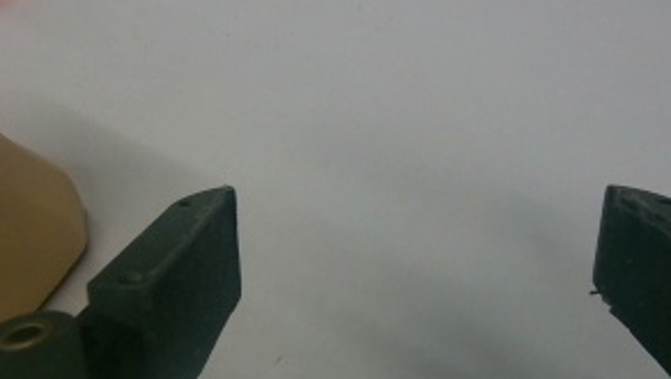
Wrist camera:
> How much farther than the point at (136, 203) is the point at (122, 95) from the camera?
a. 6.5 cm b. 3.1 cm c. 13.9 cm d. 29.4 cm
b
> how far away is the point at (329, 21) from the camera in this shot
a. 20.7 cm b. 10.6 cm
a
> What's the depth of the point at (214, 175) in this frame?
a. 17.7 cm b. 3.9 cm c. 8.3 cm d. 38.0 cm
a
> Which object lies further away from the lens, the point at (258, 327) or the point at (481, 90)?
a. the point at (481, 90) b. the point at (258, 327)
a
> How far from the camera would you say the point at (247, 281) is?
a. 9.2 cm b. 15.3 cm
b
